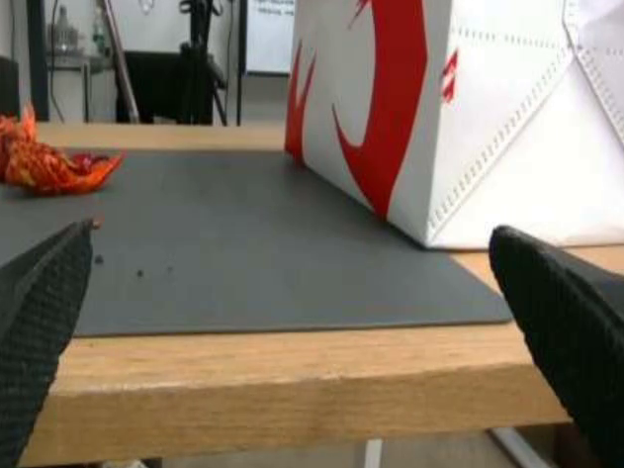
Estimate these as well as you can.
Input: Tell me the distance from the camera to the spot at pixel (x=593, y=76). Measure in mm.
Output: Approximately 314 millimetres.
Input: Tell me the distance from the camera to the spot at pixel (x=398, y=165). Measure in mm.
Output: Approximately 315 millimetres.
Input: Tell me the distance from the camera to the spot at pixel (x=212, y=2). Measure in mm.
Output: Approximately 2058 millimetres.
Input: Tell me the distance from the camera to the spot at pixel (x=425, y=160). Measure in mm.
Output: Approximately 291 millimetres.
Input: Tell me the distance from the camera to the spot at pixel (x=189, y=361). Measure in mm.
Output: Approximately 168 millimetres.
Input: Tell me the distance from the camera to the spot at pixel (x=7, y=16). Measure in mm.
Output: Approximately 1073 millimetres.
